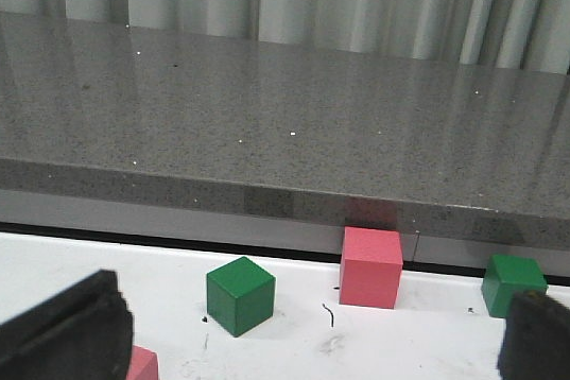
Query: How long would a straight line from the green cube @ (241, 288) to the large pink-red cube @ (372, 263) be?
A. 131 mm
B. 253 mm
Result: A
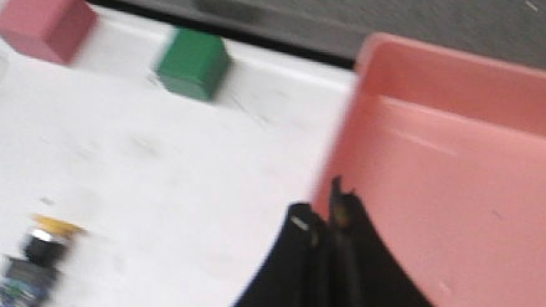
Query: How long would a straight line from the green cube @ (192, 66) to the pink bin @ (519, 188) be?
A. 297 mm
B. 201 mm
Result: A
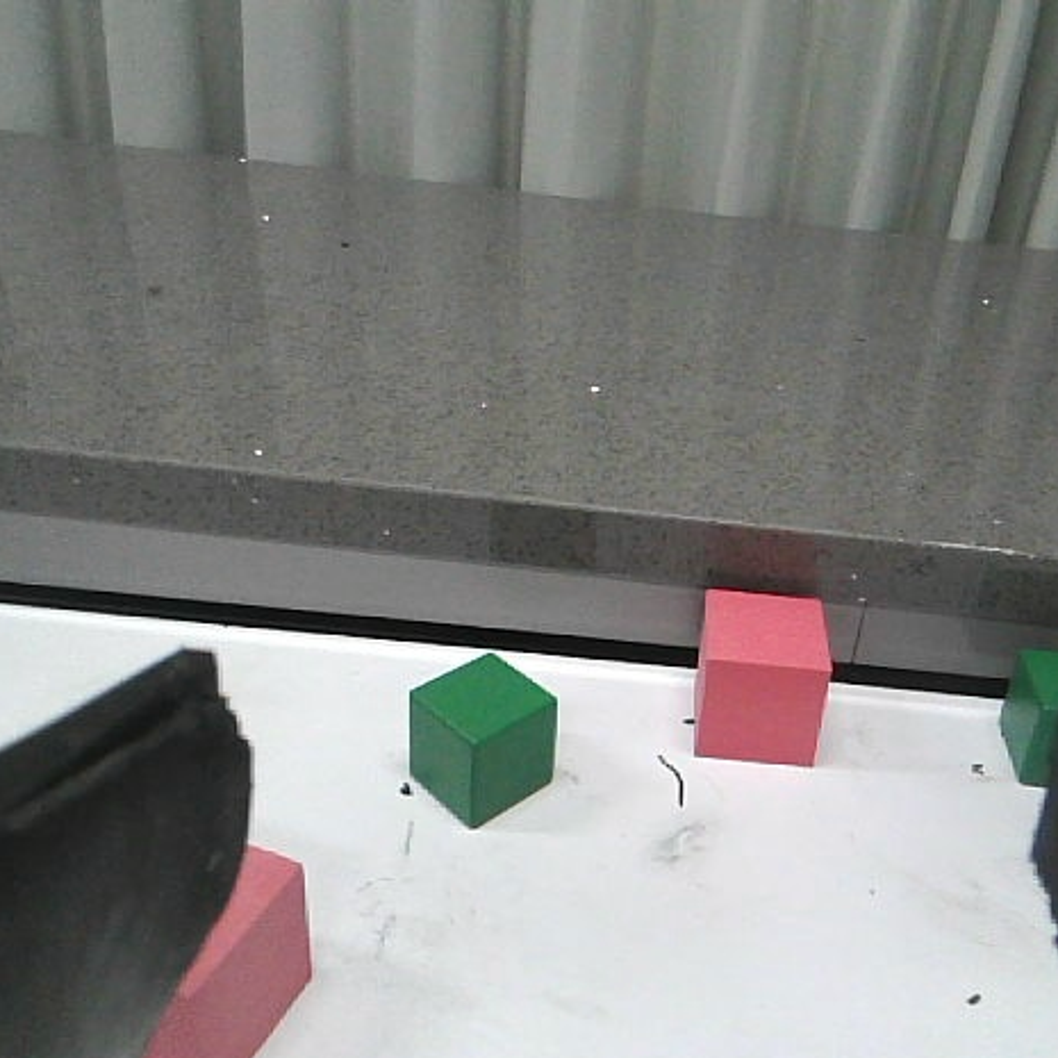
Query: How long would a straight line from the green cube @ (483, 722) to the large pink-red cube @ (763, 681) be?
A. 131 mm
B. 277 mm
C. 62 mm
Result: A
